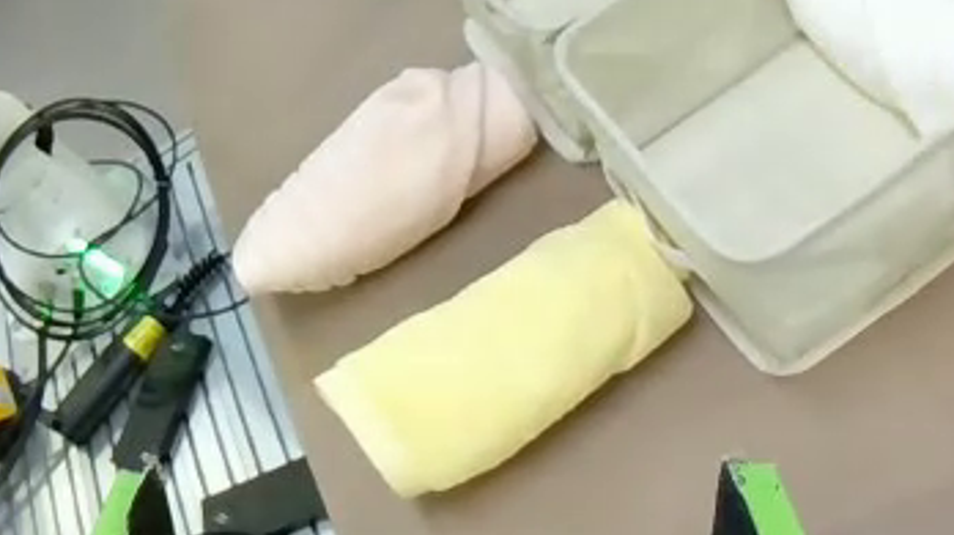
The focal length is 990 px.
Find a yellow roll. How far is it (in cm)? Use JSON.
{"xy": [472, 377], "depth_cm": 57.4}
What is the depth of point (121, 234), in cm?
106.7
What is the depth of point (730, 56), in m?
0.68
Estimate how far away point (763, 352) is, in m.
0.56
